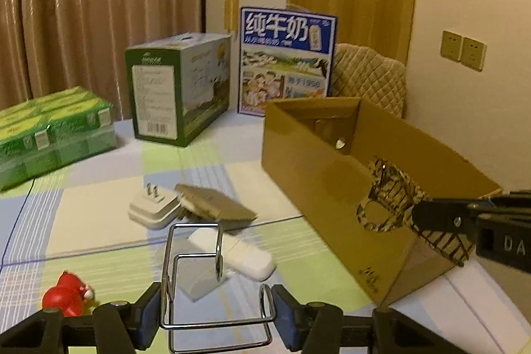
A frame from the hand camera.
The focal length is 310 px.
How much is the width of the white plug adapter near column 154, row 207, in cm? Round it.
7 cm

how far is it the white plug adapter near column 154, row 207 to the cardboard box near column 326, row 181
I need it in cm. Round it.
About 23 cm.

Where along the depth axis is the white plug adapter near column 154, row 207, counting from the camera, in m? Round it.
About 0.42 m.

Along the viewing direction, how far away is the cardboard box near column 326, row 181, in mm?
372 mm or so.

